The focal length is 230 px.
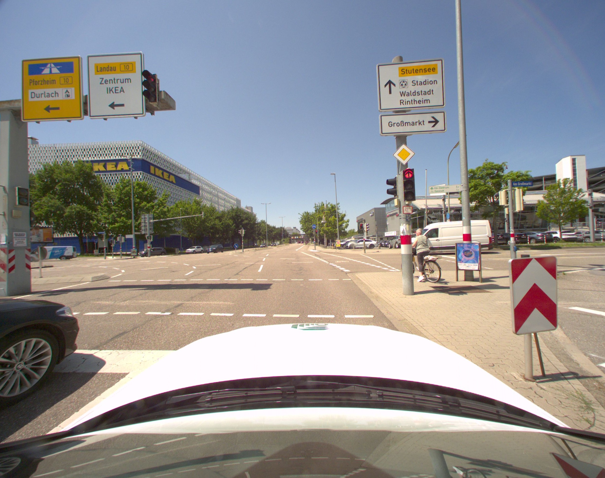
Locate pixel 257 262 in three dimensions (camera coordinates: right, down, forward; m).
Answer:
(-3.34, 1.68, 15.39)

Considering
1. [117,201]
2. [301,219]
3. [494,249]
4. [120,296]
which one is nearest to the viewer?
[120,296]

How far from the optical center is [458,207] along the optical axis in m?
41.6

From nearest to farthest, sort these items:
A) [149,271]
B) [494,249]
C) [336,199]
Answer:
[149,271], [494,249], [336,199]

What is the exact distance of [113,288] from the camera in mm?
7577

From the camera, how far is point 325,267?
39.7ft

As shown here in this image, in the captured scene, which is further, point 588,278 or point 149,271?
point 149,271

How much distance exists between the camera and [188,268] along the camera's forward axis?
13266 mm

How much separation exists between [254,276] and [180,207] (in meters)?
52.7

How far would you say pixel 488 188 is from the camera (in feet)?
61.0

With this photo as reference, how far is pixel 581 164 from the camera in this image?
74.0 meters

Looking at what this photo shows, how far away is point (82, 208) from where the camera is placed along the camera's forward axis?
42.8 meters

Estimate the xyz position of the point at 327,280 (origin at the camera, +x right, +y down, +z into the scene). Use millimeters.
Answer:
(752, 1537, 8248)

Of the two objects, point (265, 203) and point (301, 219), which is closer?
point (265, 203)

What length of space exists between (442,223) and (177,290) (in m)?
17.8

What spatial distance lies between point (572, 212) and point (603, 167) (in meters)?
92.2

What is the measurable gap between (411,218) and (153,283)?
48.9m

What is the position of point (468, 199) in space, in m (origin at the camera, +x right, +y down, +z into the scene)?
(14.47, -3.42, 20.31)

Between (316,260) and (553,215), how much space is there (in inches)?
1101

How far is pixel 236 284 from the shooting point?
25.4 feet

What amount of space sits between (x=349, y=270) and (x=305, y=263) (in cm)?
403

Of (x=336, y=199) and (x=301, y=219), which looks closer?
(x=336, y=199)

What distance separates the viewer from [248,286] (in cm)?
744
